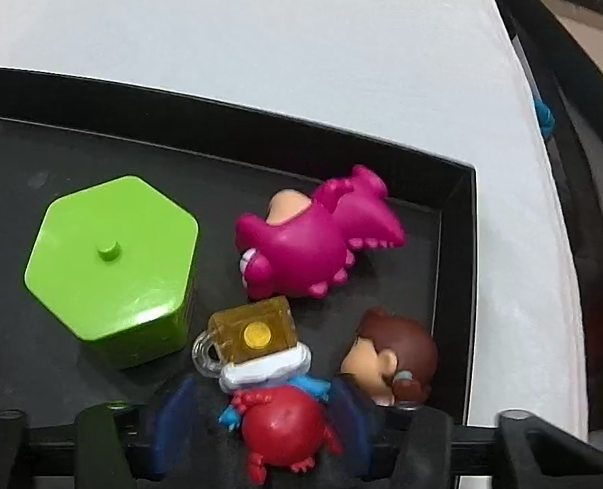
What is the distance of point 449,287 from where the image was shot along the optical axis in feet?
0.663

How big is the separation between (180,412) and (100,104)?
161 mm

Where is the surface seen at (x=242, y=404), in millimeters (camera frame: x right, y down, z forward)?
(-19, 52, 157)

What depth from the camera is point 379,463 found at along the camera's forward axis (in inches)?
3.70

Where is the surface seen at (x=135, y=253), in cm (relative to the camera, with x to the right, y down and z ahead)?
(-5.1, 0.3, 15.0)

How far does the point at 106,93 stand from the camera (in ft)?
0.691

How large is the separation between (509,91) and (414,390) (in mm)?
231

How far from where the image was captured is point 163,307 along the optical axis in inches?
5.69

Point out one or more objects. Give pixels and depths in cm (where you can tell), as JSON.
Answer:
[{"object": "clear mug charm", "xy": [251, 336]}, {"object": "pink dinosaur", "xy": [316, 238], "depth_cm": 18.1}, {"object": "tray", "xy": [139, 99], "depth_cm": 21.0}, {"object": "green hexagonal box", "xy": [119, 265], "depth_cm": 14.8}, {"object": "red crab toy", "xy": [282, 424], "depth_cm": 15.4}]

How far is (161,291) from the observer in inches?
5.77

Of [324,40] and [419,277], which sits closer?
[419,277]

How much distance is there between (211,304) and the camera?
19.7 centimetres

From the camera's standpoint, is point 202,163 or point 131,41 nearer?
point 202,163

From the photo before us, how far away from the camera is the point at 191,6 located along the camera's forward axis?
309 millimetres

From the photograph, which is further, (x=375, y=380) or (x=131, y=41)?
(x=131, y=41)

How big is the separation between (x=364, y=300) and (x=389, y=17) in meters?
0.223

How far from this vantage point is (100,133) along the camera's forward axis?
0.752 ft

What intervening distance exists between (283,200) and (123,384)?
0.303 feet
